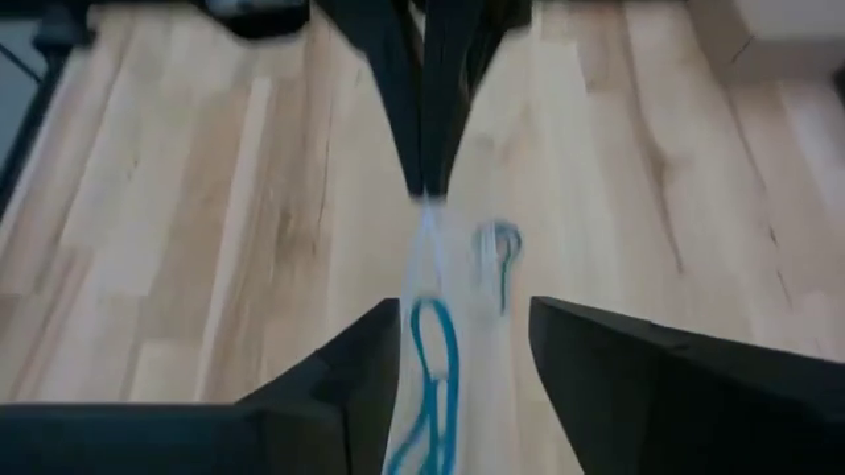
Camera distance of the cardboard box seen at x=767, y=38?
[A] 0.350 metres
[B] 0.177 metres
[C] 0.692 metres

[A] 0.350 metres

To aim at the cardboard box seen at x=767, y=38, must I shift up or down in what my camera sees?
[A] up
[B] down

[A] up

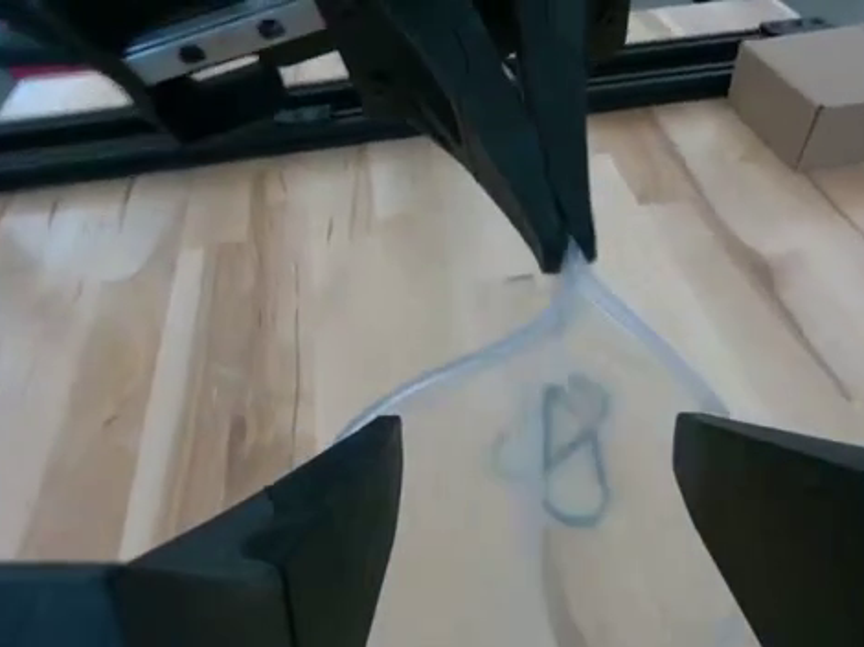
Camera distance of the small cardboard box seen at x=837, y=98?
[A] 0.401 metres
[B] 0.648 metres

[A] 0.401 metres

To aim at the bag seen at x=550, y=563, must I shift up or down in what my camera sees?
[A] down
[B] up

[A] down

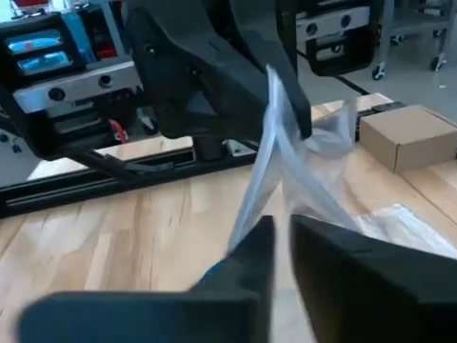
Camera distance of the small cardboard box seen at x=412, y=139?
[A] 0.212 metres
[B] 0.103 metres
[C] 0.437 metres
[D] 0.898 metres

[C] 0.437 metres

